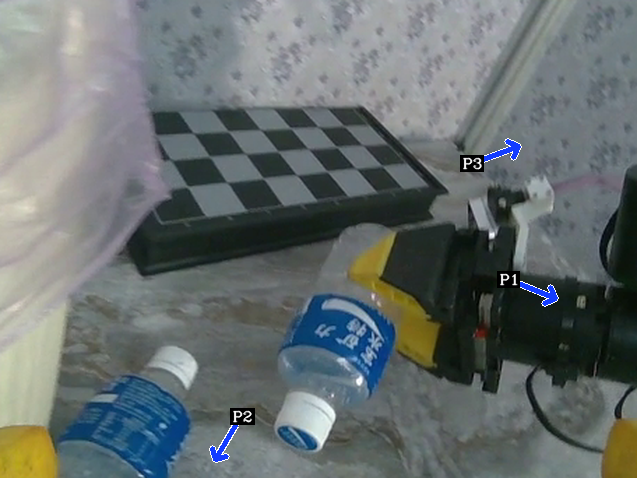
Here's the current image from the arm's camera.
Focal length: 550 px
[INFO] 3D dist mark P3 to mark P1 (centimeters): 58
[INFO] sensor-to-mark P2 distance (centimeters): 36
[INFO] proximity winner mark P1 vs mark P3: mark P1
